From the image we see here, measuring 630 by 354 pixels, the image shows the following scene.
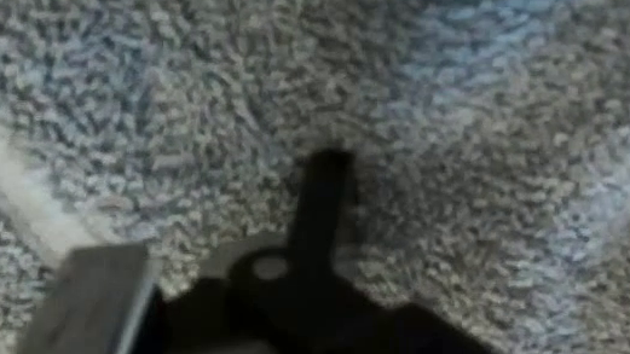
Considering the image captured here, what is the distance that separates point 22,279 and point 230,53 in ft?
0.197

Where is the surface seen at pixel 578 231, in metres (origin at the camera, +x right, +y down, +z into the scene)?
(0.049, 0.010, 0.163)

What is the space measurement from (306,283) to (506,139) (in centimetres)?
5.5

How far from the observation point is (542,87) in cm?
14.6

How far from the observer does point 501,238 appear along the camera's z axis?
16.4 centimetres

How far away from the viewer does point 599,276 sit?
168 mm

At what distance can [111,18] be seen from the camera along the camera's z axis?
0.469 feet

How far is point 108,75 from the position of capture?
149mm

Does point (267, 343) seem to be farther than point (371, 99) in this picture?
No

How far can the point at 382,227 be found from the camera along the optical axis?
16.4cm

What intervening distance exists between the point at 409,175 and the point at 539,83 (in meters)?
0.028

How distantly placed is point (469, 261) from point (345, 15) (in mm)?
55

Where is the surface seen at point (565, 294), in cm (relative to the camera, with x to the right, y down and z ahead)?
(4.9, 2.3, 17.1)

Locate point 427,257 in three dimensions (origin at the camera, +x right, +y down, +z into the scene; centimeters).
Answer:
(2.1, 1.5, 16.7)

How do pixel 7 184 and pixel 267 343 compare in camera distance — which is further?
pixel 7 184

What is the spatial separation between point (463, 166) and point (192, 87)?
48 mm

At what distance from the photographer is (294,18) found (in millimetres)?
142

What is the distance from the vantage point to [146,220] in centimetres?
16.5

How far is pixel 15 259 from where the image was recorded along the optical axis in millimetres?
170
